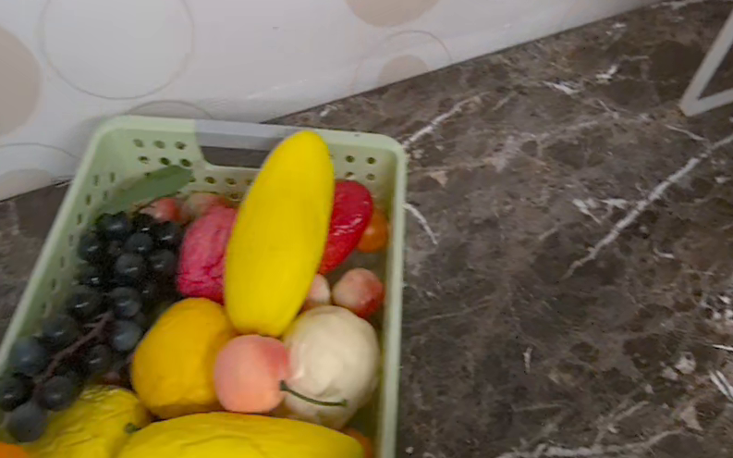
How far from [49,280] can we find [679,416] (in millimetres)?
402

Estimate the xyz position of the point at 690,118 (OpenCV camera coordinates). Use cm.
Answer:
(29.1, -9.2, 54.0)

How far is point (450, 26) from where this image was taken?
56.7 centimetres

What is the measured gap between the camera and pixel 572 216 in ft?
1.598

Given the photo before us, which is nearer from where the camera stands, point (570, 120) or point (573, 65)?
point (570, 120)

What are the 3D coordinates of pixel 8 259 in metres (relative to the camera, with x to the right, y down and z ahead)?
(-0.262, 0.021, 0.470)

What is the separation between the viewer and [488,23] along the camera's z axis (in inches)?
22.91

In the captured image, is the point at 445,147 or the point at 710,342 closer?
the point at 710,342

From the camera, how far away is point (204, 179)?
45.5 cm

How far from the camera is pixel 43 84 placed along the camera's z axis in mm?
464

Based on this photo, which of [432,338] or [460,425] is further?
[432,338]

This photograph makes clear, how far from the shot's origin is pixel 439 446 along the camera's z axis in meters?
0.394

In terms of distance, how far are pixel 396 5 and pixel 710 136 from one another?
0.968ft

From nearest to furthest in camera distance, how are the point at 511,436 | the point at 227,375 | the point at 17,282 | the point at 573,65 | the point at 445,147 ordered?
the point at 227,375 < the point at 511,436 < the point at 17,282 < the point at 445,147 < the point at 573,65

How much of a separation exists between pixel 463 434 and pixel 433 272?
113 mm

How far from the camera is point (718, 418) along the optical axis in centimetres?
40.0

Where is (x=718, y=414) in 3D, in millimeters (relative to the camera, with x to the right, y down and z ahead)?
(235, 115, 402)

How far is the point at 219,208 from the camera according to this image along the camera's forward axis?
42.0 cm

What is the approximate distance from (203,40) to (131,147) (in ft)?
0.340

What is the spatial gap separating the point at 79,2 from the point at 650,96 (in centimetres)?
47.2

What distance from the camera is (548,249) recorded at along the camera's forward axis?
47.0 centimetres

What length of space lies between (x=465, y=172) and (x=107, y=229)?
0.895 feet

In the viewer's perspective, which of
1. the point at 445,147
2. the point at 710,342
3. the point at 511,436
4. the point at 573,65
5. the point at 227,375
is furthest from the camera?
the point at 573,65
